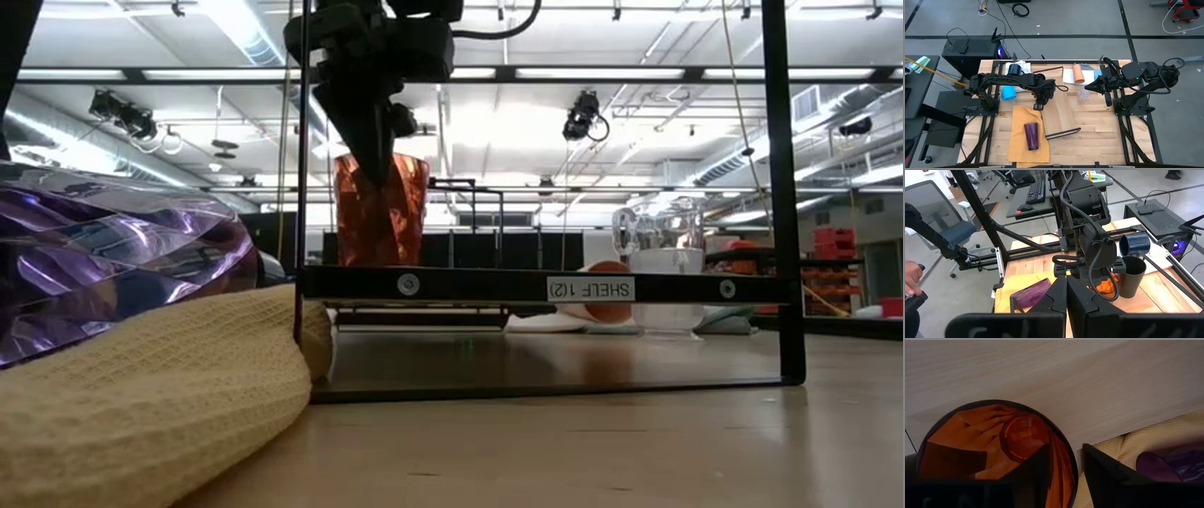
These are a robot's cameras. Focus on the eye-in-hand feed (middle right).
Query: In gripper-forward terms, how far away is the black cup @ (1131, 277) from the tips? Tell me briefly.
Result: 10.8 in forward.
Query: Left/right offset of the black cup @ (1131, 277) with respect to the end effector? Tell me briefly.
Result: 8.1 in right, approximately.
